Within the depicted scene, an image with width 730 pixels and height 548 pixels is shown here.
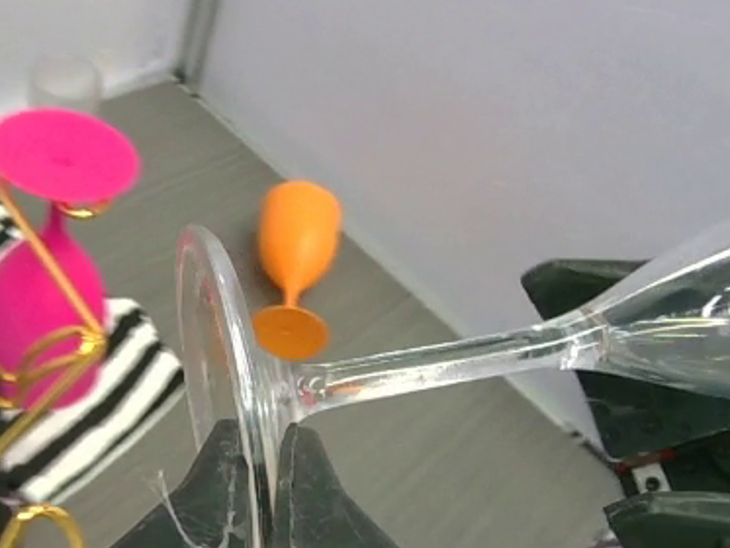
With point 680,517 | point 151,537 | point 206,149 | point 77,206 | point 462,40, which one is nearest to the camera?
point 151,537

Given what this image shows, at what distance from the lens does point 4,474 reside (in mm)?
519

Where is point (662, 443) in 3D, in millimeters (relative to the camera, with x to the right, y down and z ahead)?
(105, 61, 282)

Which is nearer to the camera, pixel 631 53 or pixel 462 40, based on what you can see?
pixel 631 53

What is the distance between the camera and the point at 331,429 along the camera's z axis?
685 mm

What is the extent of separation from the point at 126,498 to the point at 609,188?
0.506 metres

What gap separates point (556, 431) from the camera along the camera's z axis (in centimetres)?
79.2

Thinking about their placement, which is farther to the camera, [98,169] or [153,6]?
[153,6]

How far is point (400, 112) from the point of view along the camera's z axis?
33.20 inches

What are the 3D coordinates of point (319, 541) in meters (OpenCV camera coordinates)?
(-0.005, 0.031, 0.086)

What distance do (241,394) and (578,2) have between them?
2.127 feet

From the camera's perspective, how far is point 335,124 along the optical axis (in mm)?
901

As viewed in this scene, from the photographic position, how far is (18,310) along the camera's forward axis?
40.9 cm

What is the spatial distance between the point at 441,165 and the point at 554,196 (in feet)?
0.412

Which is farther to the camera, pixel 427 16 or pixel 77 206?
pixel 427 16

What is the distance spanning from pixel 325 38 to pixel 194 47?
0.203 metres

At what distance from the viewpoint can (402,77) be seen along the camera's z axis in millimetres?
826

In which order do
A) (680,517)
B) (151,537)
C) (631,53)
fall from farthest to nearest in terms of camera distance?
(631,53)
(680,517)
(151,537)

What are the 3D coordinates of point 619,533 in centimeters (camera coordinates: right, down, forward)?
(6.7, 6.8, 20.4)

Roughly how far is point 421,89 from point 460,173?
0.094 metres

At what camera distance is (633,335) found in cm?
17.3

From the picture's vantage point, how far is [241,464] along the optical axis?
115 mm

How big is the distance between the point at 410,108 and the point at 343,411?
0.332m
